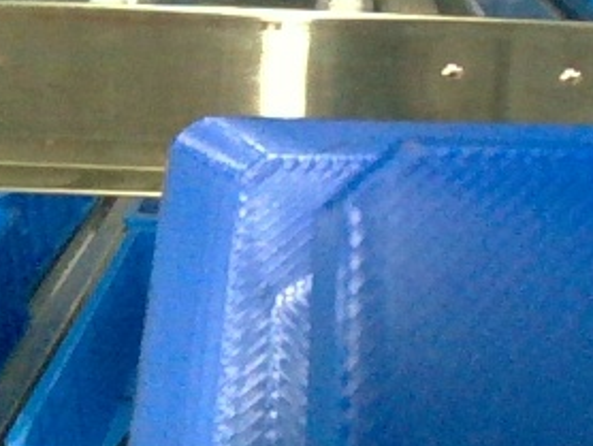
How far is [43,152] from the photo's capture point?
43.7cm

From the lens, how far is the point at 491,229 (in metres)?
0.07

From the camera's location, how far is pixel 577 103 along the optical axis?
390 mm

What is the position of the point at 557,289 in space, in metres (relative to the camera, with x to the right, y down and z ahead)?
(0.021, 0.005, 0.068)

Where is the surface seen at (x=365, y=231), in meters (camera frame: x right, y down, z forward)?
(0.006, 0.001, 0.070)

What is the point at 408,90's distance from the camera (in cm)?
40.0

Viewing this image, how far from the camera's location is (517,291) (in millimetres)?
68

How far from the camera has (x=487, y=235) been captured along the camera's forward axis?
0.07 meters

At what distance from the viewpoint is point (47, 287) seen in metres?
1.24

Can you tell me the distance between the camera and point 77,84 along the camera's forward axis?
0.42 m

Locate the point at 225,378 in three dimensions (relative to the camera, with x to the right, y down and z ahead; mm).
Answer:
(-5, 12, 68)

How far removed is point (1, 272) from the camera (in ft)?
3.51
